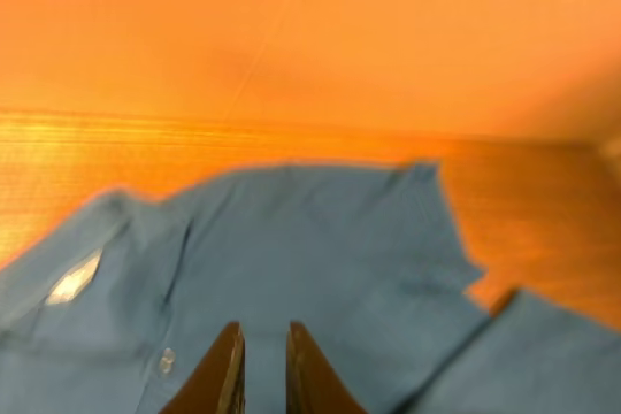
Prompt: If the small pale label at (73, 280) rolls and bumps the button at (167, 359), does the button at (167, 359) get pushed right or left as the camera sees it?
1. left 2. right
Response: 2.

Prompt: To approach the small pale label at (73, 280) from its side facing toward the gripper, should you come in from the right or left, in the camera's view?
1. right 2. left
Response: 1.

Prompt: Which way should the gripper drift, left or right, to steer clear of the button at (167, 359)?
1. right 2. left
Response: 1.

